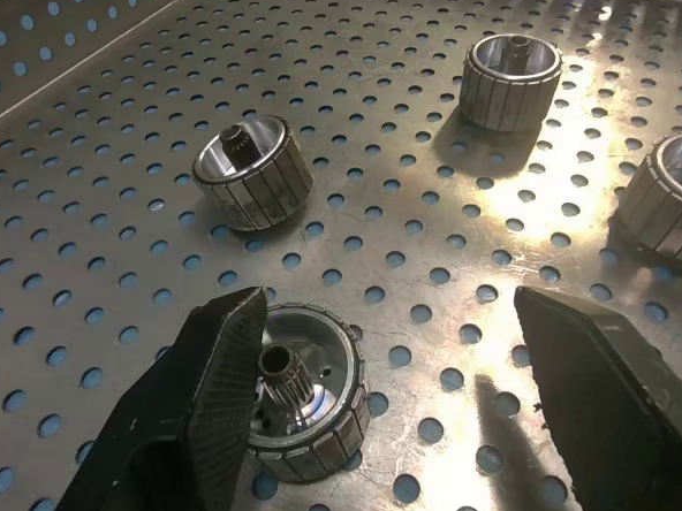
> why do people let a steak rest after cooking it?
resting helps the meat hold on to more of its juices when you cut it.
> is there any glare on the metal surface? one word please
yes
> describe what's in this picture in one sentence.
black gripper fingers are reaching down over a perforated metal surface with cylindrical metal parts standing on it, one of them right by the left finger.
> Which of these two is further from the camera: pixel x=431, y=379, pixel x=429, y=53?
pixel x=429, y=53
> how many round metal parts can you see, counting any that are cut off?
there are four round metal parts in view.
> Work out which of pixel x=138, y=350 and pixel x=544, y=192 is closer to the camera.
pixel x=138, y=350
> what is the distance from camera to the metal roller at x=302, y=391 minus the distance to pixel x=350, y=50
approx. -5.4 inches
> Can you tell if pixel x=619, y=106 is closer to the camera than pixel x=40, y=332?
no
